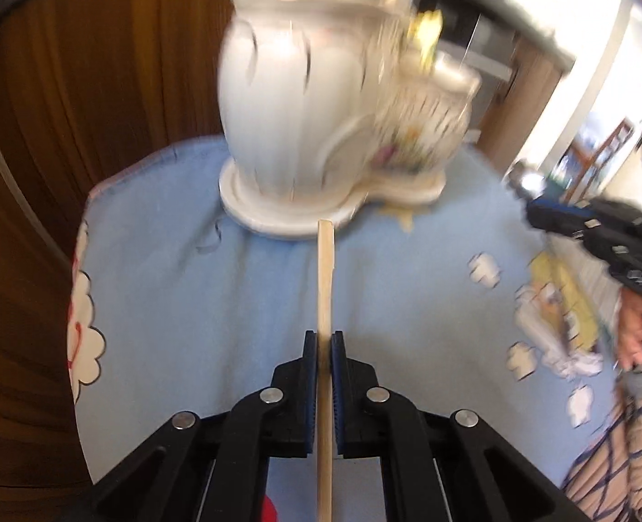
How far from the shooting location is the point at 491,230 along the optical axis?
0.763ft

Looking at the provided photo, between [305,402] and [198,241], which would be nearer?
[305,402]

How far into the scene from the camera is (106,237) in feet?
0.49

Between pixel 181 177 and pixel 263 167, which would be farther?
pixel 181 177

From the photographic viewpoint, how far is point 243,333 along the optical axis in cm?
14.1

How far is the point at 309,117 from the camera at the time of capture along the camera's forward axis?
11.2 cm

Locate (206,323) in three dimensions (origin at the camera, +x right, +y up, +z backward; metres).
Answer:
(-0.061, -0.033, -0.139)

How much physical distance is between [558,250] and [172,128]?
0.54m

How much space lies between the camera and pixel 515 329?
17.3cm

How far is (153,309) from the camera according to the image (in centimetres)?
13.6

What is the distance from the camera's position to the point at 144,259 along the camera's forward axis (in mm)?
150

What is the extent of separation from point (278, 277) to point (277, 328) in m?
0.03

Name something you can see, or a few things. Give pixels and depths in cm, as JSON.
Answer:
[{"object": "wooden stick", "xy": [325, 289], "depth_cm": 13.0}, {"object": "blue cloth-covered table", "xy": [196, 301], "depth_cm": 14.4}, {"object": "ceramic utensil holder", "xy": [306, 124], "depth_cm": 11.5}]

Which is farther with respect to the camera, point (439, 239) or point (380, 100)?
point (439, 239)

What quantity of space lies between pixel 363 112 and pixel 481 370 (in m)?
0.16

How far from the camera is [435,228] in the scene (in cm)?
21.9

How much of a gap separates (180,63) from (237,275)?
1.057ft

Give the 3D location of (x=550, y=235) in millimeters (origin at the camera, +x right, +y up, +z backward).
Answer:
(274, 34, -254)
